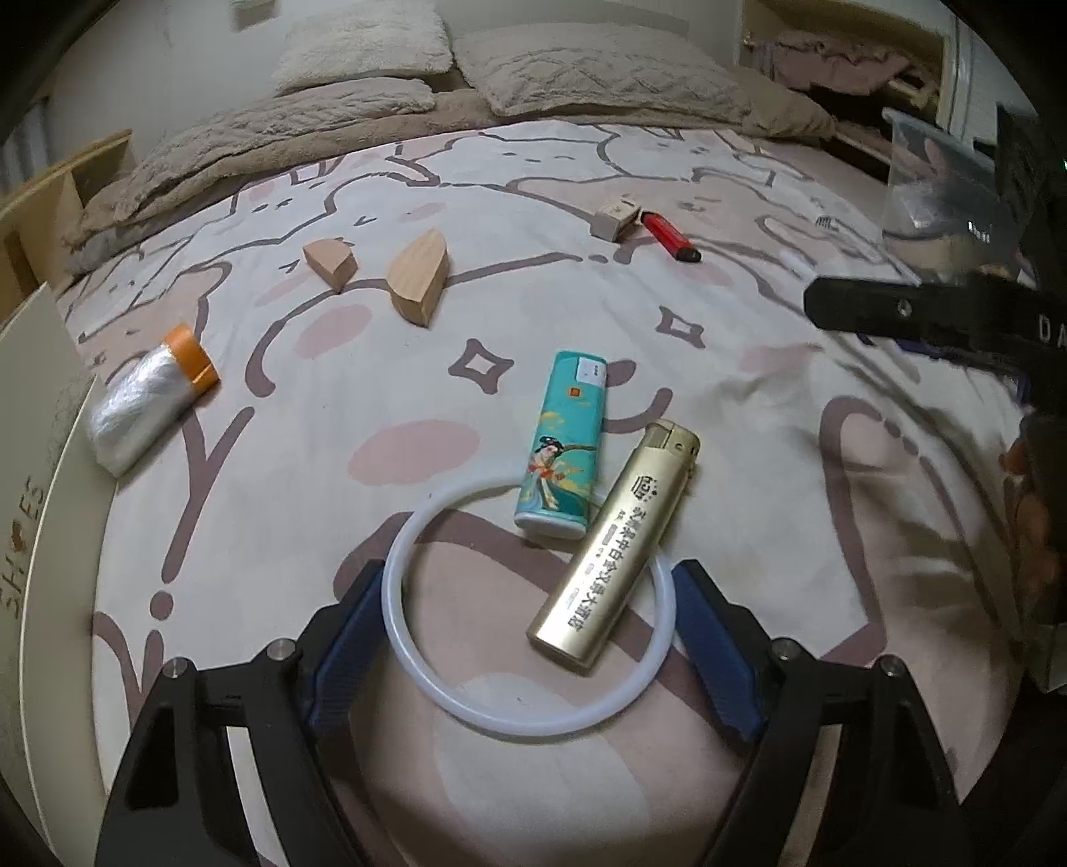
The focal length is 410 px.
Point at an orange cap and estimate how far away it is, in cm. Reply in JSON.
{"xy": [191, 356], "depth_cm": 15.3}
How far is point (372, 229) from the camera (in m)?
0.28
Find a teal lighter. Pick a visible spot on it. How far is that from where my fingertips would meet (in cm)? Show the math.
Where the fingertips would meet: at (528, 564), depth ~ 13.1 cm
Teal lighter: at (561, 467), depth ~ 12.5 cm
Ahead = object depth - fingertip depth = 12.5 - 13.1 = -0.6 cm
Right of the fingertips ~ 1.0 cm
Down from the fingertips ~ -3.2 cm
Straight-line distance = sqrt(ahead**2 + right**2 + down**2) = sqrt((-0.6)**2 + 1.0**2 + (-3.2)**2) = 3.4 cm
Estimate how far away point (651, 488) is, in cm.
11.6
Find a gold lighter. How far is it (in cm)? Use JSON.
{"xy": [572, 624], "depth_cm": 9.8}
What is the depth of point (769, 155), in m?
0.49
